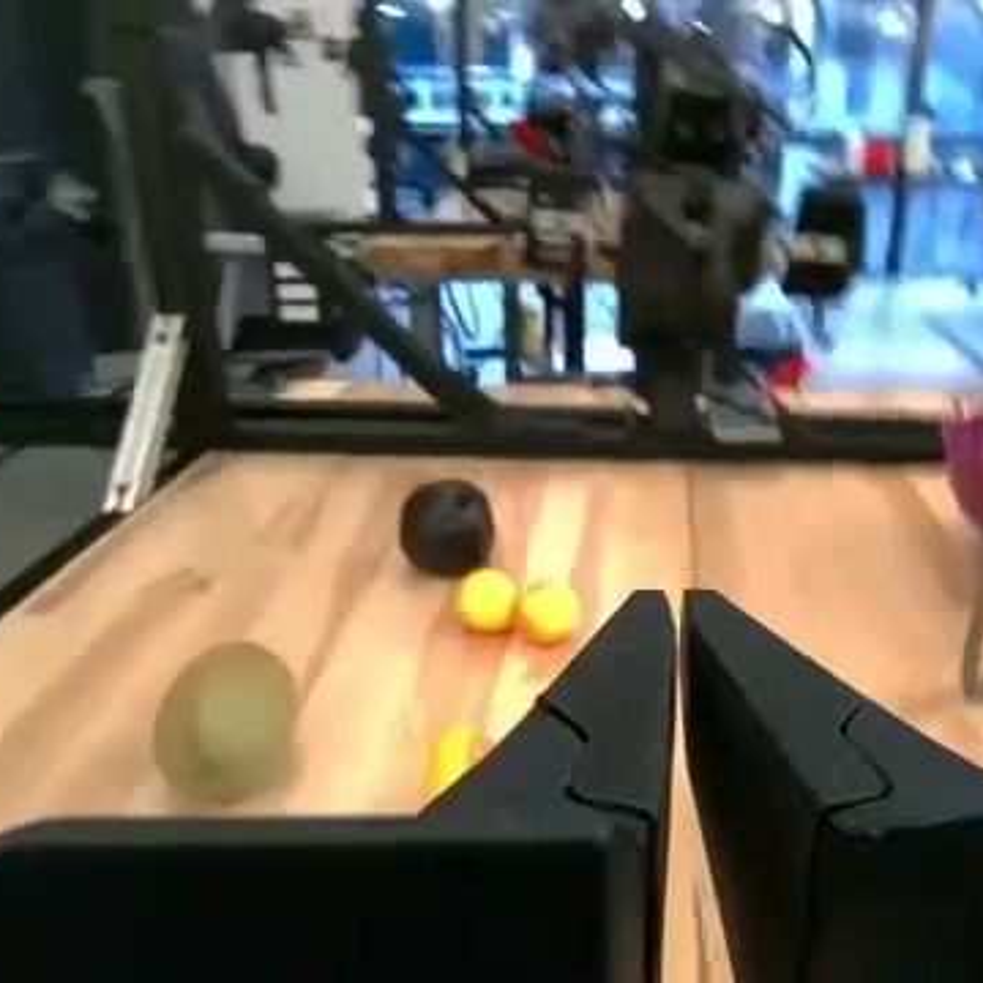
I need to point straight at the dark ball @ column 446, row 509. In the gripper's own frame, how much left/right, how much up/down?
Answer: Left: 10.5cm and down: 13.5cm
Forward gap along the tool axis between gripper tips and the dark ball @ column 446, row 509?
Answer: 38.2cm
